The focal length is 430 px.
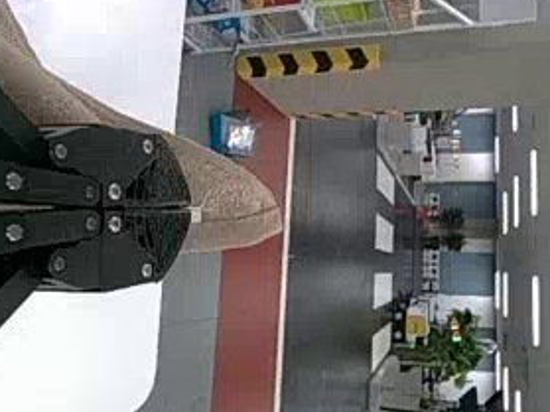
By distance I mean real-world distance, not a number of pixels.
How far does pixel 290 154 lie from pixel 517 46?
5.794 feet

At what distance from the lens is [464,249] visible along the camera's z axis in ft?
44.957

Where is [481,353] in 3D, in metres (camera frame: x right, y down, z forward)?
(4.352, 3.126, 8.497)

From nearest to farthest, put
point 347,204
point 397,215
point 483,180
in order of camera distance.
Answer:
point 347,204
point 397,215
point 483,180

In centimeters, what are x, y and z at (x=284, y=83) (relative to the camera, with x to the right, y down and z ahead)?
(6.4, -72.7, 255.6)

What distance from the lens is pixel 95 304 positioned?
19.02 inches

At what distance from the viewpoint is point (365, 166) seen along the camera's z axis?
5.835 meters

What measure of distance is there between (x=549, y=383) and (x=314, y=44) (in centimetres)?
702.8

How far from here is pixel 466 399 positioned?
19.002 ft

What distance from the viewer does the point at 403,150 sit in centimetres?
767.7

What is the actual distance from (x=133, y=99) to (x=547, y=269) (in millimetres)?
7955

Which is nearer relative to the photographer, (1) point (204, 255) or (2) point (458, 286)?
(1) point (204, 255)

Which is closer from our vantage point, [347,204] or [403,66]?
[403,66]

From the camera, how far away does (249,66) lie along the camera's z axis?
240.7 centimetres

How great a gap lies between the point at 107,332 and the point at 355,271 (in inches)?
198.18

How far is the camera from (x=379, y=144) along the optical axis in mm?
6817

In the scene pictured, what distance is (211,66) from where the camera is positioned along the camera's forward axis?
2210mm

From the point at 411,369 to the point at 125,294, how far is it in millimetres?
9561

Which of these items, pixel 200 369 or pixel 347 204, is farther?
pixel 347 204

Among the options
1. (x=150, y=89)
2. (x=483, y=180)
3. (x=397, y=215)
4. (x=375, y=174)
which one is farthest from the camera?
(x=483, y=180)

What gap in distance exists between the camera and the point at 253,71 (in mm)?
2423

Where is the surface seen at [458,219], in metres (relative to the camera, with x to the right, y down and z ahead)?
(6.132, 0.461, 13.653)

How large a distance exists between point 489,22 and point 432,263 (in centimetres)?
1344.3
